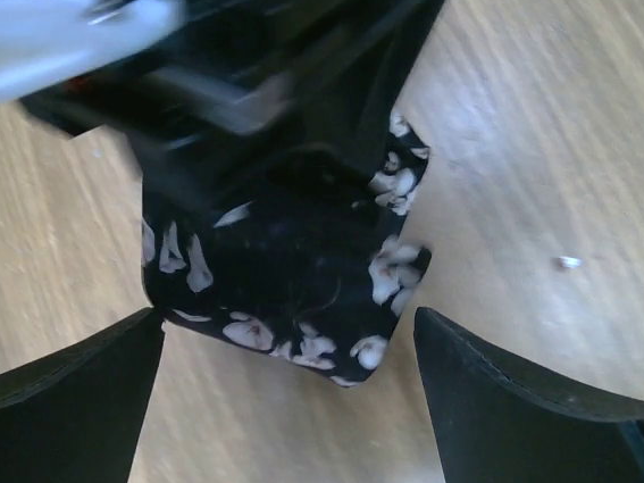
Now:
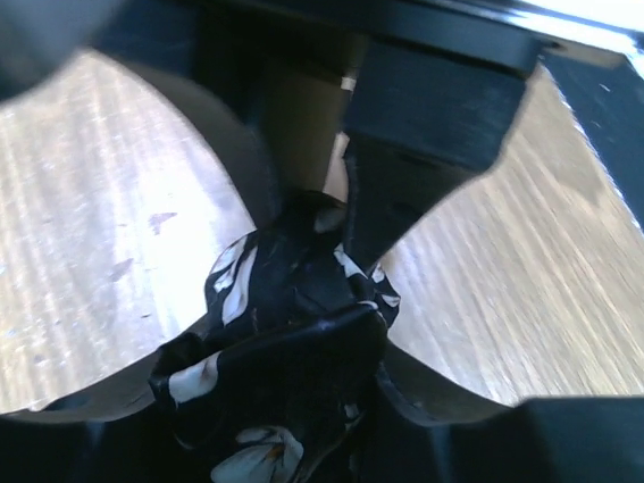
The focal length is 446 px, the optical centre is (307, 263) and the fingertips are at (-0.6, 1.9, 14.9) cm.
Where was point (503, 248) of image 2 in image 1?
[589, 50]
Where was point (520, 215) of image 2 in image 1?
[613, 6]
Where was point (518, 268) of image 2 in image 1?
[608, 72]
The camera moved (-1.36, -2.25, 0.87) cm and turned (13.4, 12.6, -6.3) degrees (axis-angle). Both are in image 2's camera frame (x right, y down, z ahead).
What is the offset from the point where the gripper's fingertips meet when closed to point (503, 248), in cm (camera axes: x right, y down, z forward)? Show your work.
In image 1: (589, 50)
Lens distortion: small
Without the rotation = (589, 50) rotated by (-13.4, -12.6, 6.3) degrees = (466, 203)
Shift in y = 203 - 248 = -45 px
Pixels from centre = 203 - 263 = -60 px
Depth = (focal length · move down - pixels from centre · move ahead) / shift = (446 · (-2.25) - (-60) · 0.87) / (-45) = (-1003.5 - (-52.2)) / (-45) = -951.3 / (-45) = 21.1 cm
Right of the camera = (x - centre x) · depth / focal length = (503 - 307) · 21.1 / 446 = 9.3 cm
Down from the camera = (y - centre y) · depth / focal length = (248 - 263) · 21.1 / 446 = -0.7 cm
Offset = (right, down, depth) - fingertips = (9.3, -0.7, 21.1) - (-0.6, 1.9, 14.9) = (9.9, -2.6, 6.2) cm
Between the fingers? no
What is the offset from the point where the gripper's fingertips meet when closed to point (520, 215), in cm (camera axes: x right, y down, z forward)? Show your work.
In image 1: (613, 6)
Lens distortion: small
Without the rotation = (613, 6) rotated by (-13.4, -12.6, 6.3) degrees = (483, 173)
Shift in y = 173 - 215 = -42 px
Pixels from centre = 173 - 263 = -90 px
Depth = (focal length · move down - pixels from centre · move ahead) / shift = (446 · (-2.25) - (-90) · 0.87) / (-42) = (-1003.5 - (-78.3)) / (-42) = -925.2 / (-42) = 22.0 cm
Right of the camera = (x - centre x) · depth / focal length = (520 - 307) · 22.0 / 446 = 10.5 cm
Down from the camera = (y - centre y) · depth / focal length = (215 - 263) · 22.0 / 446 = -2.4 cm
Offset = (right, down, depth) - fingertips = (10.5, -2.4, 22.0) - (-0.6, 1.9, 14.9) = (11.1, -4.3, 7.1) cm
Between the fingers? no
